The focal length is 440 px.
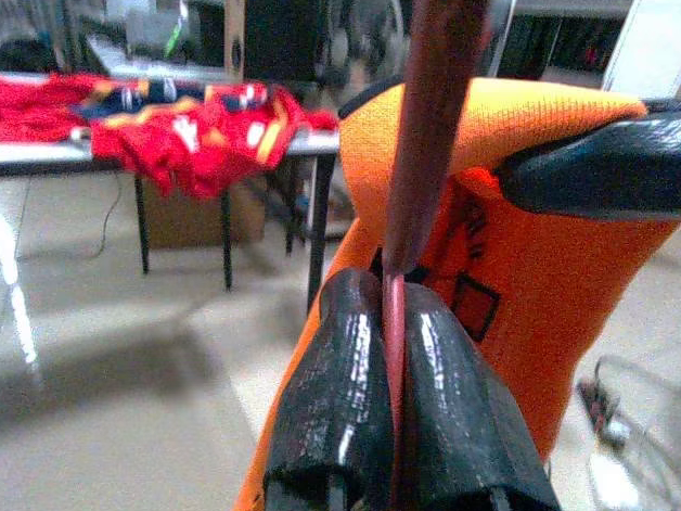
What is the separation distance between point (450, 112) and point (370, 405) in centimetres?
4.3

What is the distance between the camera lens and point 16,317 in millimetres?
1219

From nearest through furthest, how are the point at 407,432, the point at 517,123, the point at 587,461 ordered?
the point at 407,432
the point at 517,123
the point at 587,461

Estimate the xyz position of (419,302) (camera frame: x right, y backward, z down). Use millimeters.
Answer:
(14, -79, 8)

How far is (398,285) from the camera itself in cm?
8.0

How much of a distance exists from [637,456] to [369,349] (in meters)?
1.426

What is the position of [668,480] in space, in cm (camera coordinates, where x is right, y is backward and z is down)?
(83.4, -109.3, 57.1)

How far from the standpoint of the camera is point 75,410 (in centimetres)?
98.9

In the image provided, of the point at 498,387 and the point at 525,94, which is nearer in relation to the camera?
the point at 498,387

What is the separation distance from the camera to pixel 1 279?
1.353 metres

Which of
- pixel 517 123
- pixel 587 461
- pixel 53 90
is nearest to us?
pixel 517 123

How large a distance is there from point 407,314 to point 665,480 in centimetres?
141.6

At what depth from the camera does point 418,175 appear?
64 mm

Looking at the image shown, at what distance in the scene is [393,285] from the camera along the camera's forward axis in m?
0.080

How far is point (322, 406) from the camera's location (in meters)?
0.060

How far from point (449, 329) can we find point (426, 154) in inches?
1.14

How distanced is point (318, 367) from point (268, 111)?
2.801 ft

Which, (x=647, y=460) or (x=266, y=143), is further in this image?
(x=647, y=460)

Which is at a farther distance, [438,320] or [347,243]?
[347,243]

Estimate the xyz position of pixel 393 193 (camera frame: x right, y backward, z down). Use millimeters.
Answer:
(8, -68, -10)

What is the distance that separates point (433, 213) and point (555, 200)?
0.058m

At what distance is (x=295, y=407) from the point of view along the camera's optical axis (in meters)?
0.063

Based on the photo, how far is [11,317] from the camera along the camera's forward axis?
1.216 metres
